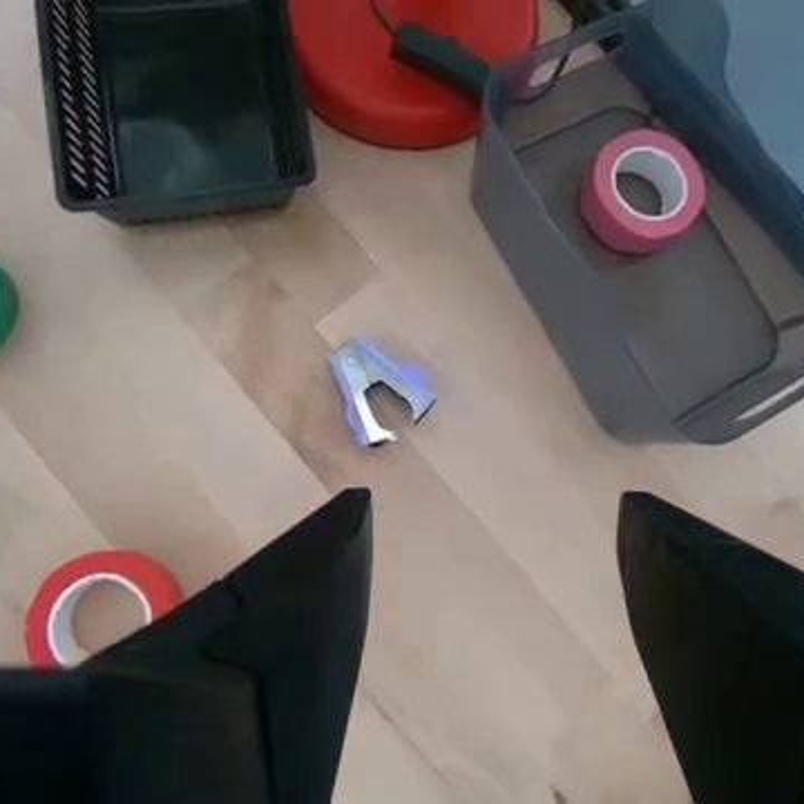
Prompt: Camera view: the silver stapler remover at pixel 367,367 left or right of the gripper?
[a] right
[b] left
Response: [b]

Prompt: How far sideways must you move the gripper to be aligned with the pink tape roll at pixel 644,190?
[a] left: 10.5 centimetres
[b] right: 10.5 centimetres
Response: [b]

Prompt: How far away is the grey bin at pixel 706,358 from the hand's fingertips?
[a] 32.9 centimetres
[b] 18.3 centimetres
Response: [a]

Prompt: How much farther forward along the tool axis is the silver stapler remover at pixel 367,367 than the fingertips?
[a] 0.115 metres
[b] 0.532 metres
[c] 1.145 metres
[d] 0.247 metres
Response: [d]

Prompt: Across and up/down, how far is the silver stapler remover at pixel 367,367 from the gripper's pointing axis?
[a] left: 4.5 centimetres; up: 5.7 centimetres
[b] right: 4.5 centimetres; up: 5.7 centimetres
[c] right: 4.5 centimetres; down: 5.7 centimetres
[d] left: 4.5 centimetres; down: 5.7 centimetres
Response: [d]

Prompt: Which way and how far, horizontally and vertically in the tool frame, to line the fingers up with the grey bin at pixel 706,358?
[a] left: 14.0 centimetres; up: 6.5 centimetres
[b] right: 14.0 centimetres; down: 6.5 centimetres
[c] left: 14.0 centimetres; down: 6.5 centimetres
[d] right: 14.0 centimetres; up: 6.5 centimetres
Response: [b]

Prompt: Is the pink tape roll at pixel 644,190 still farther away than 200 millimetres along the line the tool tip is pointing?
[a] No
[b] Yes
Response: [b]

